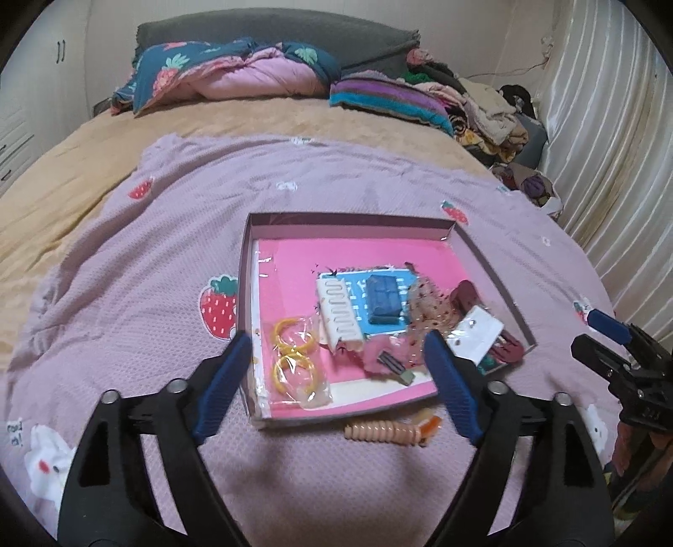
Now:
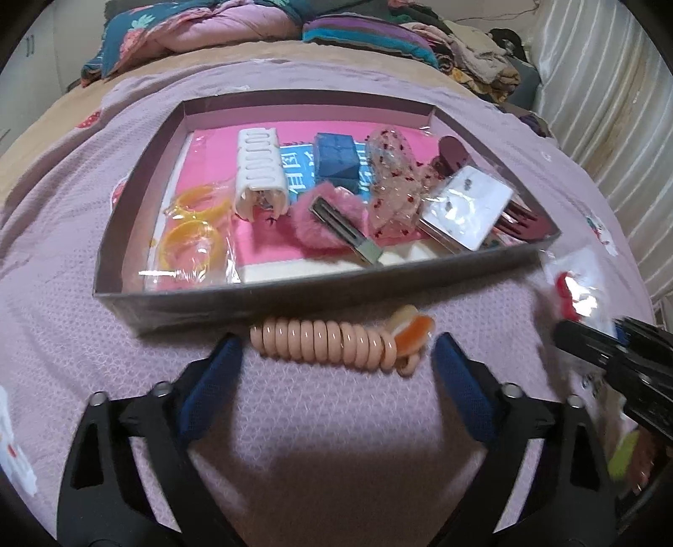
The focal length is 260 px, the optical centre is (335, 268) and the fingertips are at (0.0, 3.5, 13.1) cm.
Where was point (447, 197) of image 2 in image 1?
[457, 336]
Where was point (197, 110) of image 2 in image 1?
[261, 223]
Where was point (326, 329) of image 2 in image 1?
[385, 427]
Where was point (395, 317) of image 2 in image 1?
[420, 414]
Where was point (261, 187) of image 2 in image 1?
[348, 339]
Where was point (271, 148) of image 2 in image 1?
[346, 301]
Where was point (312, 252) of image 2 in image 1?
[371, 374]
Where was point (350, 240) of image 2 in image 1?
[397, 371]
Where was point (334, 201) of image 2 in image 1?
[391, 351]
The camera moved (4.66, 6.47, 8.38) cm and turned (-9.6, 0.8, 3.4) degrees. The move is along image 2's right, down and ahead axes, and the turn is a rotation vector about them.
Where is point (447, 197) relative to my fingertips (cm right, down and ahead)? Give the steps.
Same point in image 1: (457, 336)
Lens distortion: too large to triangulate
Depth by eye ≈ 15.3 cm
Right of the camera ≈ 7.2 cm
Down from the camera ≈ -4.6 cm
Offset = (right, down, depth) − fingertips = (7.2, -4.6, 15.3) − (0.0, 3.5, 13.1) = (7.2, -8.1, 2.2) cm
Between the fingers? no
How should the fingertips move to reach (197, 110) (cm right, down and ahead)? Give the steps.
Same point in image 1: (261, 223)
Lens distortion: too large to triangulate
Depth by eye ≈ 20.3 cm
Right of the camera ≈ -14.3 cm
Down from the camera ≈ -16.2 cm
Offset = (right, down, depth) − fingertips = (-14.3, -16.2, 20.3) − (0.0, 3.5, 13.1) = (-14.3, -19.7, 7.2) cm
Between the fingers? no
